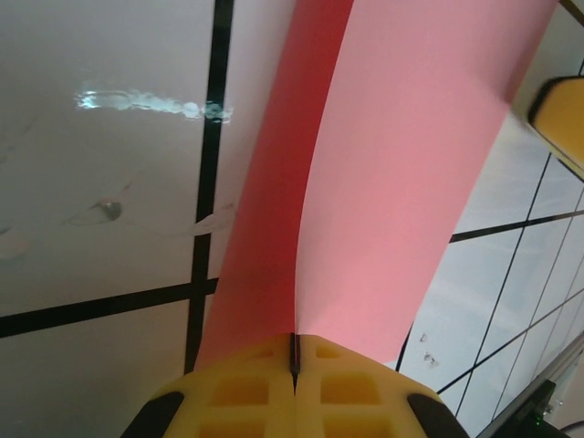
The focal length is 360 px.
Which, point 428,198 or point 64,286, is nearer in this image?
point 64,286

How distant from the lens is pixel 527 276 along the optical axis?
244mm

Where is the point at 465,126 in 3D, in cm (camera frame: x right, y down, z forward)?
(6.3, -3.4, 12.9)

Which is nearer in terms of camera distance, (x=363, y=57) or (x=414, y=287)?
(x=363, y=57)

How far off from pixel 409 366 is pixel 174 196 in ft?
0.47

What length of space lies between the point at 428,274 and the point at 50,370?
0.430 ft

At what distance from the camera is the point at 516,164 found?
0.558 ft

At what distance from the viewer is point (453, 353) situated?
0.656 ft

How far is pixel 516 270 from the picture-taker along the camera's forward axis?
8.82 inches

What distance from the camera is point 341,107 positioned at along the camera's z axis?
0.292 feet

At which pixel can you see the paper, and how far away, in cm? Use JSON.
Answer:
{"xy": [401, 164], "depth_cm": 11.2}

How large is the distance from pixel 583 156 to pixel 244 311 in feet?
0.34

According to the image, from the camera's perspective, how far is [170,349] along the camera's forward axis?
8.1 centimetres

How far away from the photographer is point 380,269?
0.12 metres

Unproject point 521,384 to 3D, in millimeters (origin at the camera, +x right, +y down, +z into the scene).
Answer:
(235, 166, 364)

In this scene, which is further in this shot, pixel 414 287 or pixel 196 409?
pixel 414 287

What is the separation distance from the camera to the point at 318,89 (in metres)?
0.08

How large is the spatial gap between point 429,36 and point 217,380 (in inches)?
4.08
